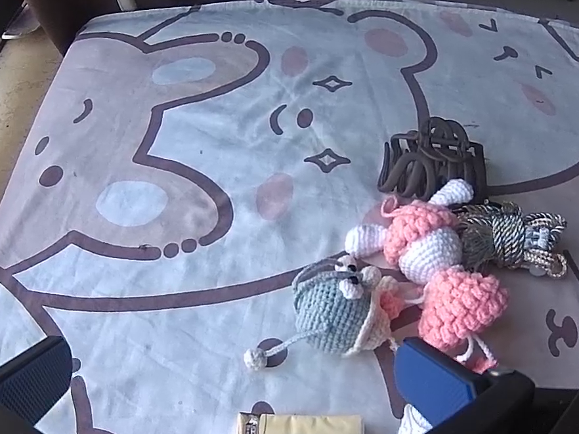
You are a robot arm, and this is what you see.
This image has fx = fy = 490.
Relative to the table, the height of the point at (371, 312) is 1.7 inches.
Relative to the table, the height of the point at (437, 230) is 2.0 inches.
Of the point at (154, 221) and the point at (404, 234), the point at (154, 221) is lower.
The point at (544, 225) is 1.3 inches above the table.
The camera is 12.4 inches above the table.
